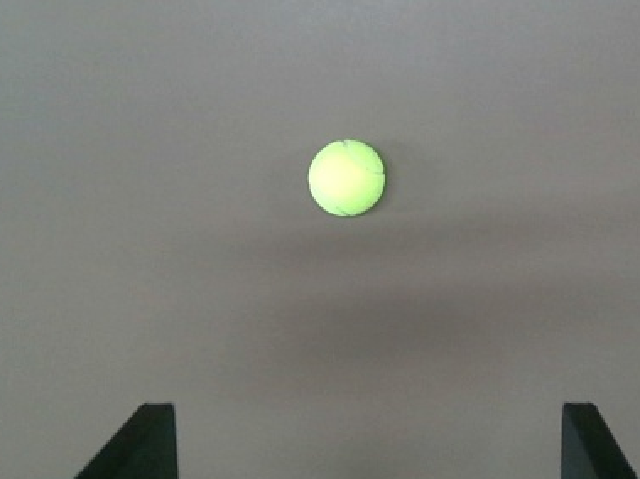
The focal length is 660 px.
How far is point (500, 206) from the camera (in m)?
0.601
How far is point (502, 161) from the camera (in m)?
0.595
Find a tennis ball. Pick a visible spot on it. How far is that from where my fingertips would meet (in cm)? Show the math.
Where the fingertips would meet: at (371, 414), depth ≈ 16.4 cm
Tennis ball: at (345, 169), depth ≈ 55.2 cm
Forward = object depth − fingertip depth = 55.2 − 16.4 = 38.8 cm
Right of the fingertips ≈ -4.6 cm
Down from the fingertips ≈ -6.1 cm
Straight-line distance = √(forward² + right² + down²) = √(38.8² + (-4.6)² + (-6.1)²) = 39.5 cm
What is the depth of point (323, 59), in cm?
58.4
